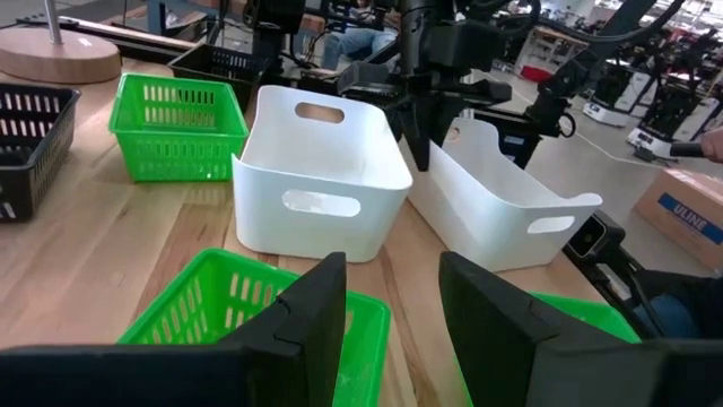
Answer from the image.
Operator: If x were measured leftward from the right edge, which of the green basket near (174, 153) and the image centre would have the higher x, the centre or the object?
Robot: The object
Operator: Suppose the green basket near (174, 153) gets bumped rightward in the photo. Does that move it toward the centre?
Robot: Yes
